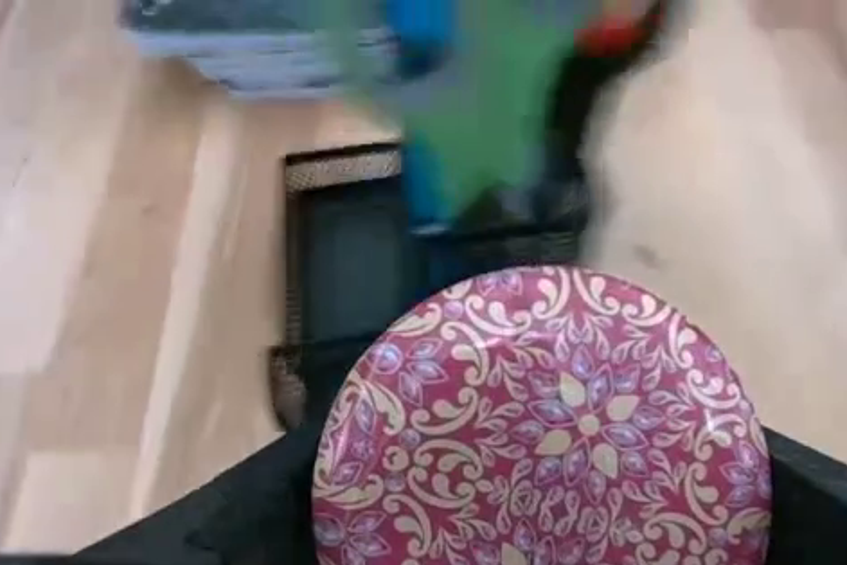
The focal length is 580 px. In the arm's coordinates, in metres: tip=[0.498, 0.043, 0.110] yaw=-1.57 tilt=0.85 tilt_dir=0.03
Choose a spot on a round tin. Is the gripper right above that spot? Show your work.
Round tin: pixel (542, 463)
Spot straight below the gripper: (520, 423)
Gap right in the image ≈ 0.001 m
Gap up in the image ≈ -0.014 m
Image right, in the arm's axes = (cos(yaw), sin(yaw)) = (cos(-1.57), sin(-1.57)) = (0.001, -1.000)
Image up, in the arm's axes = (-sin(yaw), cos(yaw)) = (1.000, 0.001)
Move = gap right * image right + gap up * image up = 0.001 * (0.001, -1.000) + (-0.014) * (1.000, 0.001) = (-0.014, -0.001) m
Target = tip + move = (0.498, 0.043) + (-0.014, -0.001) = (0.484, 0.042) m
Length of the move = sqrt((-0.014)^2 + (-0.001)^2) = 0.014 m
Lined up (within 0.02 m)? 0.014 < 0.02, so yes
